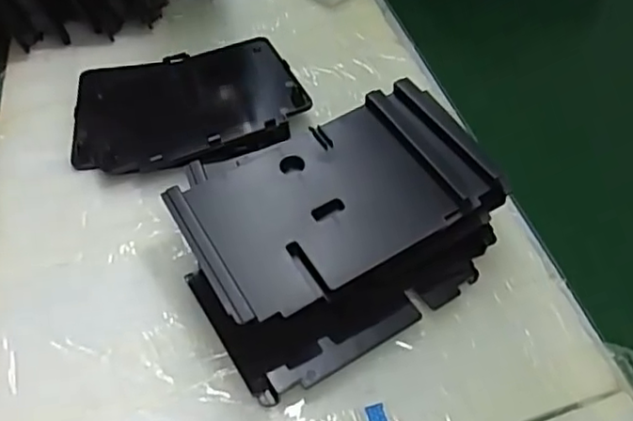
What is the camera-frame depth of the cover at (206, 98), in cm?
58.9
